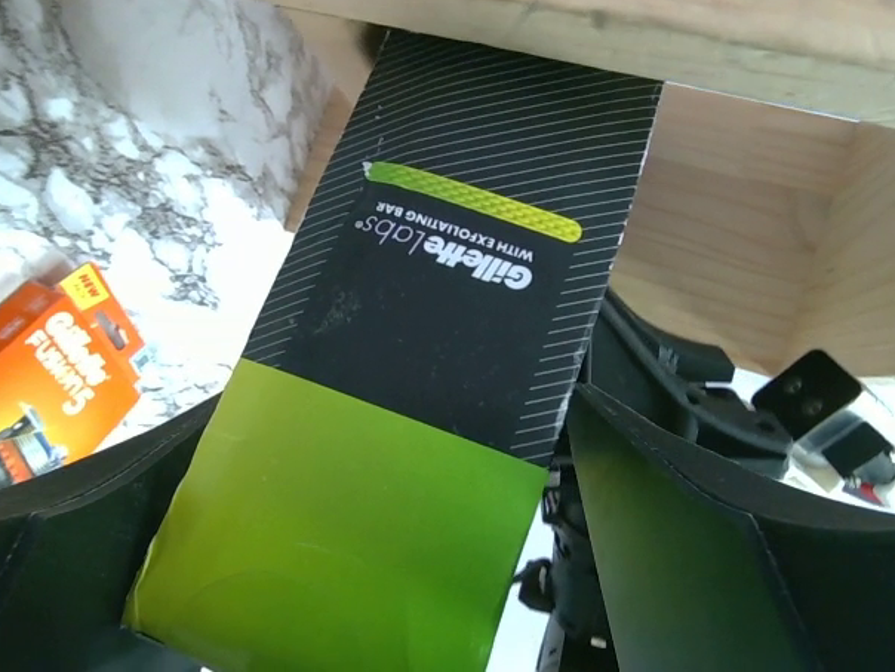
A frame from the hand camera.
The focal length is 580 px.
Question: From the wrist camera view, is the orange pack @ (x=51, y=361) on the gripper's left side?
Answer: yep

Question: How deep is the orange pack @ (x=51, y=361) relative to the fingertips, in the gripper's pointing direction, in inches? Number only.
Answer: 3.8

